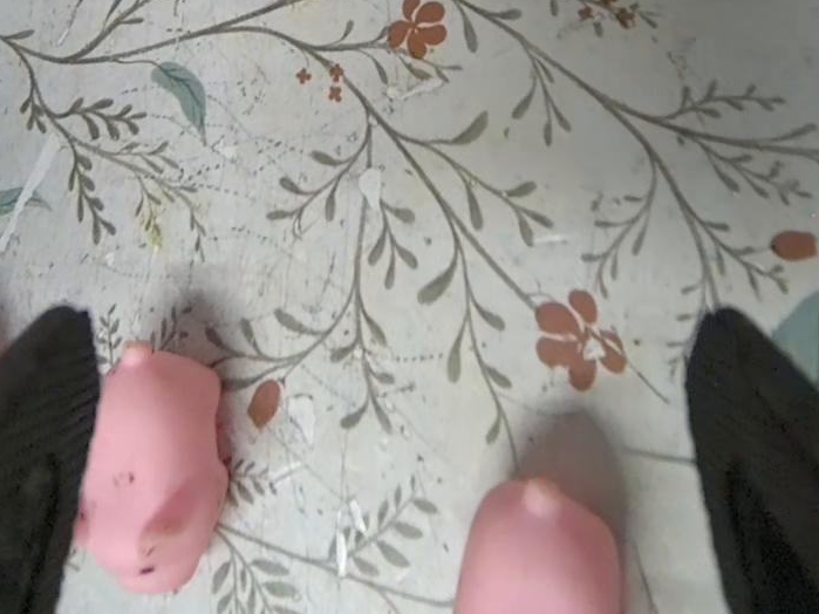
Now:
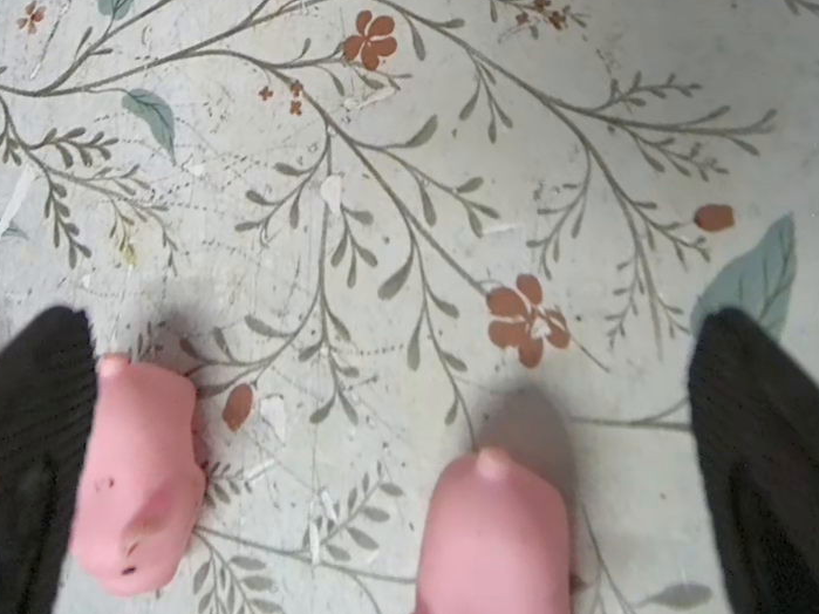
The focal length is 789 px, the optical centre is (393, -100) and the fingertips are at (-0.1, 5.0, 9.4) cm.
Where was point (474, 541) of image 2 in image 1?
[519, 577]
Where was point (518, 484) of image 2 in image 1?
[568, 521]
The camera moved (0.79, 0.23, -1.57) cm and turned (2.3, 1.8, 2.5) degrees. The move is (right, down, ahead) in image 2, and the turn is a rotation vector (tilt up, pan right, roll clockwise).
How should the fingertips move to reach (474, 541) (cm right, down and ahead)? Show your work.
In image 1: (519, 577)
Lens distortion: small
Without the rotation = (519, 577) rotated by (-2.3, -1.8, -2.5) degrees = (529, 624)
Disparity in y = 624 - 541 = 83 px
Pixels from centre = 624 - (-100) = 724 px
Depth = (focal length · move down - pixels from centre · move ahead) / disparity = (789 · 0.23 - 724 · (-1.57)) / 83 = (181.47 - (-1136.68)) / 83 = 1318.15 / 83 = 15.9 cm
Right of the camera ≈ 1.6 cm
Down from the camera ≈ 12.1 cm
Offset = (right, down, depth) - fingertips = (1.6, 12.1, 15.9) - (-0.1, 5.0, 9.4) = (1.7, 7.1, 6.5) cm
Between the fingers? no
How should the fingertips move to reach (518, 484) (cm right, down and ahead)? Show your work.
In image 1: (568, 521)
Lens distortion: small
Without the rotation = (568, 521) rotated by (-2.3, -1.8, -2.5) degrees = (576, 561)
Disparity in y = 561 - 484 = 77 px
Pixels from centre = 561 - (-100) = 661 px
Depth = (focal length · move down - pixels from centre · move ahead) / disparity = (789 · 0.23 - 661 · (-1.57)) / 77 = (181.47 - (-1037.77)) / 77 = 1219.24 / 77 = 15.8 cm
Right of the camera ≈ 2.5 cm
Down from the camera ≈ 11.0 cm
Offset = (right, down, depth) - fingertips = (2.5, 11.0, 15.8) - (-0.1, 5.0, 9.4) = (2.6, 6.0, 6.4) cm
Between the fingers? no
